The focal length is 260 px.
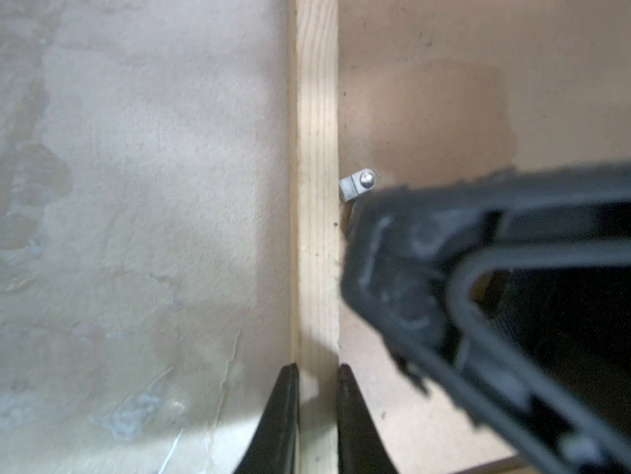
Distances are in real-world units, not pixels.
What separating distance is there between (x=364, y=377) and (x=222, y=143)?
106mm

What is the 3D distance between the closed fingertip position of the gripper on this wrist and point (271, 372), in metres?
0.02

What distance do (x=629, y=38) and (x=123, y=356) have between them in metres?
0.28

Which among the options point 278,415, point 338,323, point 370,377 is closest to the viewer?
point 278,415

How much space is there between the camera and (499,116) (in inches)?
4.77

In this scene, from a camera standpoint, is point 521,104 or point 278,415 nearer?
point 278,415

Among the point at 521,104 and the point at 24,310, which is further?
the point at 521,104

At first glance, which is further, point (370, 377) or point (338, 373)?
point (370, 377)

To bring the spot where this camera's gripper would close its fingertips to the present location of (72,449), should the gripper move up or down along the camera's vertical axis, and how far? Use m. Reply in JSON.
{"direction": "down", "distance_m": 0.022}

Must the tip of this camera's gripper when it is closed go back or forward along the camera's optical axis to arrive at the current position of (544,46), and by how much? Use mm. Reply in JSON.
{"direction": "forward", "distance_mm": 29}

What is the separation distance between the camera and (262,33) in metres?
0.10

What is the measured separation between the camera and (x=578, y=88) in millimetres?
130

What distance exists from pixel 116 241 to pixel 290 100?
0.257 feet

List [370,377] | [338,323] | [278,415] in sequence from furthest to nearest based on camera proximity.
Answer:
[370,377] → [338,323] → [278,415]

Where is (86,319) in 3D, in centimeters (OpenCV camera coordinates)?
(-8.0, 2.7, 9.4)

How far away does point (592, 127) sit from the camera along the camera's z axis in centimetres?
13.3

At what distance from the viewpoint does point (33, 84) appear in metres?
0.09

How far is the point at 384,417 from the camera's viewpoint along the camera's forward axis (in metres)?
0.12

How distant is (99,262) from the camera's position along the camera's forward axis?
0.09 meters

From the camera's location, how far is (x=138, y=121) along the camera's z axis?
0.306 ft

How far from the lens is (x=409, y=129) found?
112 millimetres

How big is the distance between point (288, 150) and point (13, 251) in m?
0.10

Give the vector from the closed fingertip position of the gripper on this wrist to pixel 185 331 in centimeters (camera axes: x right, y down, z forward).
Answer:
(-4.9, -1.5, 0.6)

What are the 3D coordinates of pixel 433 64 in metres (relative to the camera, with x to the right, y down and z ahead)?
(0.051, -0.070, 0.112)

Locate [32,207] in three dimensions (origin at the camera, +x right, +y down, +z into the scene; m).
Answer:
(-0.095, -0.009, 0.089)

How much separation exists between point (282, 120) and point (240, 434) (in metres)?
0.12

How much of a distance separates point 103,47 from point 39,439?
128mm
